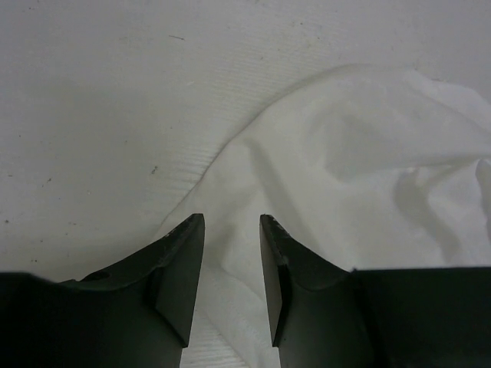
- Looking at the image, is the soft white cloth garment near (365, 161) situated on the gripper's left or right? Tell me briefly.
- Should be right.
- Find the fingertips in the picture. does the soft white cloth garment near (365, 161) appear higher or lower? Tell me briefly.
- In the picture, the soft white cloth garment near (365, 161) appears higher than the fingertips.
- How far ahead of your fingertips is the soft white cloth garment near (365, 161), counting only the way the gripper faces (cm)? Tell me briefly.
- About 7.6 cm.
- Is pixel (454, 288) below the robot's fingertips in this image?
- Yes.
